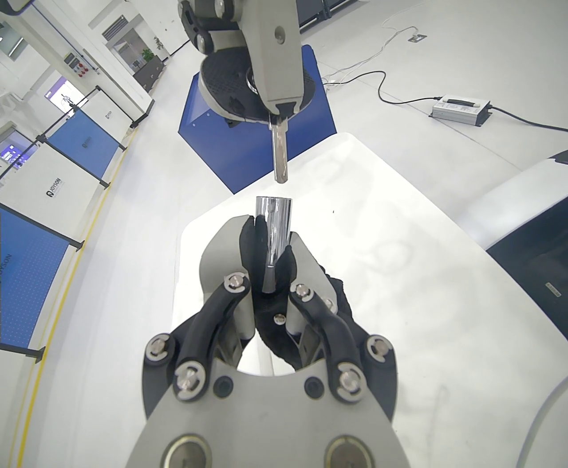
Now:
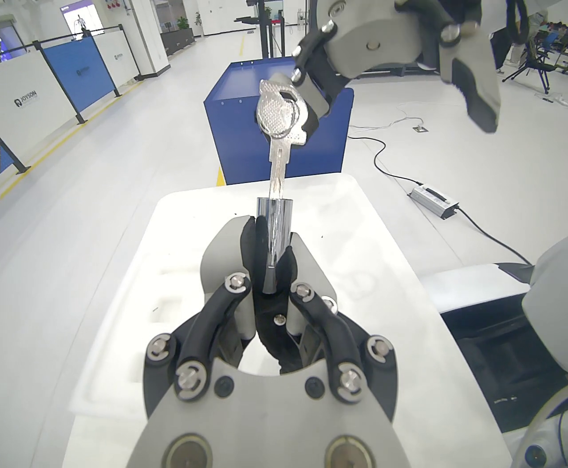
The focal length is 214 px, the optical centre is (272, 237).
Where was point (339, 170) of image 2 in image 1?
[334, 131]
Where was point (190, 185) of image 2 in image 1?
[211, 201]
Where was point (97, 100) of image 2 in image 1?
[110, 161]
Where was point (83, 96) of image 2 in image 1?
[97, 164]
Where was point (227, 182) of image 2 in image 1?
[233, 192]
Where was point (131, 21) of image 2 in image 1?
[104, 78]
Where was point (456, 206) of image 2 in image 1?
[489, 106]
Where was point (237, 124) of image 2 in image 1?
[216, 136]
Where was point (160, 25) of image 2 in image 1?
[130, 67]
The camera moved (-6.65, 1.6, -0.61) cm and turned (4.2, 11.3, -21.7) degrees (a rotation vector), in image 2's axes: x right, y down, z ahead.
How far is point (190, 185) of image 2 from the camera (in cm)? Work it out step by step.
In image 1: (211, 201)
Lens distortion: small
Corrected for the turn = (211, 201) rotated by (-4.2, -11.3, 21.7) degrees = (181, 185)
Parallax in x = 181 - 190 = -9 px, too small to triangulate
Estimated depth ≈ 176.5 cm
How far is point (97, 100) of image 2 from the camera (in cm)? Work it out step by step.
In image 1: (110, 161)
Lens distortion: too large to triangulate
Estimated depth ≈ 378.9 cm
